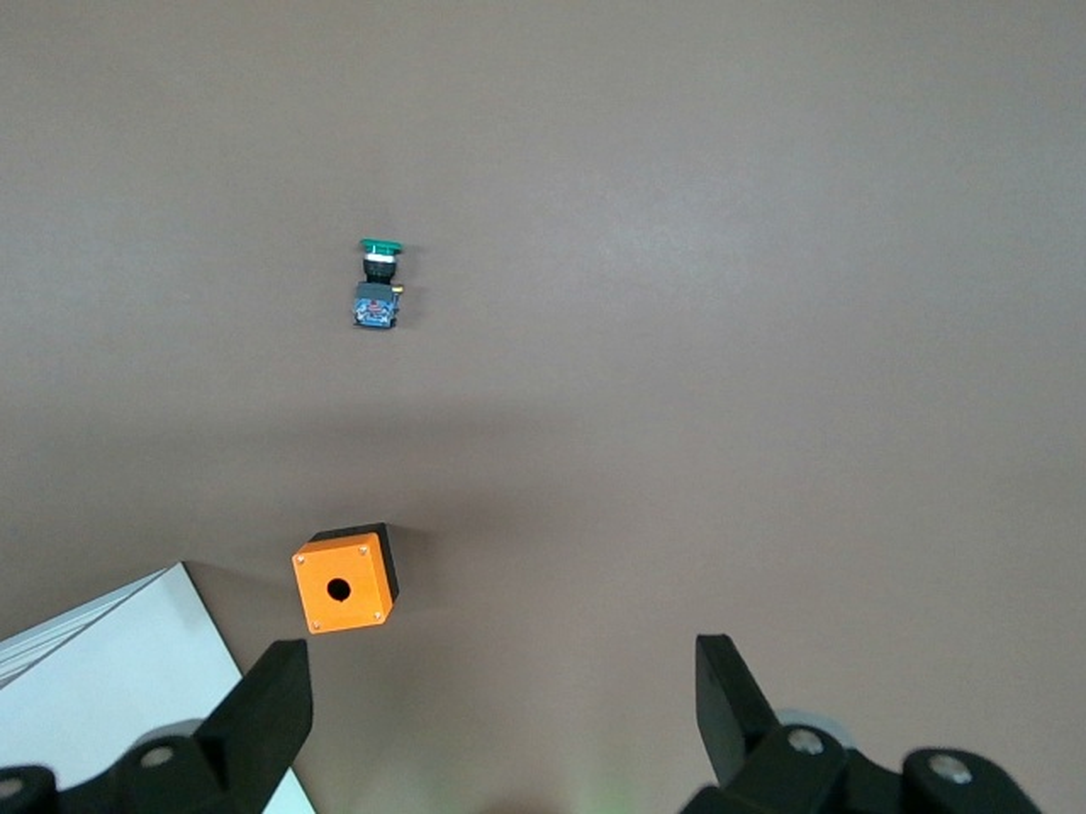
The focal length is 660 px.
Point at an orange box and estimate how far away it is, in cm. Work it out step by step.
Position in the image: (345, 572)
Opposite edges: (298, 586), (394, 570)
Size in the image = √((394 - 298)² + (586 - 570)²) = 97 px
True size ≈ 8.7 cm
Depth = focal length × true size / size in the image = 660 × 8.7 / 97 = 59.2 cm
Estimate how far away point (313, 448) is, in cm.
64.3
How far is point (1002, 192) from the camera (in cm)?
60.3
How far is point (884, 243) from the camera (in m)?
0.611
